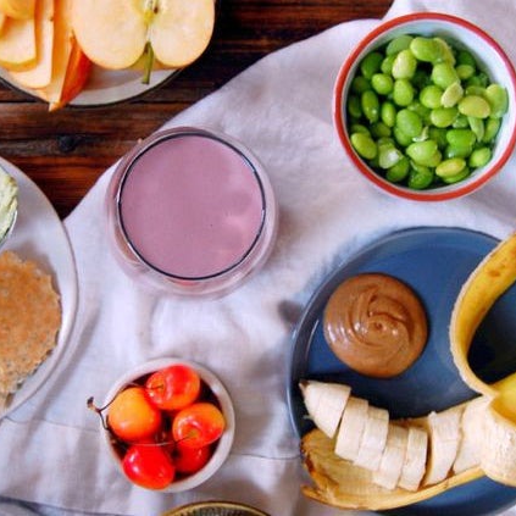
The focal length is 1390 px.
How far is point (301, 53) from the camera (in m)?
0.723
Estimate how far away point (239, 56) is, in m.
0.727
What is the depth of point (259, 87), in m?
0.726
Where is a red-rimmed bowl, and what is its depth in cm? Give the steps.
Location: (484, 64)
Opposite edges: (411, 15), (462, 195)
Span in the image = sqrt((462 - 411)^2 + (195 - 15)^2) = 187 px
Physical span: about 9.2 cm
Depth = focal length * physical span / span in the image = 1390 * 9.2 / 187 = 68.4 cm
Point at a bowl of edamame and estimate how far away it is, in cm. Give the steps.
Location: (428, 107)
Opposite edges: (372, 32), (487, 181)
Span in the image = sqrt((487 - 372)^2 + (181 - 32)^2) = 188 px
Physical span: about 9.2 cm
Depth = focal length * physical span / span in the image = 1390 * 9.2 / 188 = 68.0 cm
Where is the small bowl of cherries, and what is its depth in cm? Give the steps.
Location: (167, 425)
Opposite edges: (88, 403), (232, 442)
Span in the image = sqrt((232 - 88)^2 + (442 - 403)^2) = 149 px
Physical span: about 7.5 cm
Depth = focal length * physical span / span in the image = 1390 * 7.5 / 149 = 70.0 cm
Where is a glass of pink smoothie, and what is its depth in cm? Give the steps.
Location: (190, 211)
Opposite edges: (117, 168), (267, 255)
Span in the image = sqrt((267 - 117)^2 + (255 - 168)^2) = 173 px
Physical span: about 8.6 cm
Depth = focal length * physical span / span in the image = 1390 * 8.6 / 173 = 69.1 cm
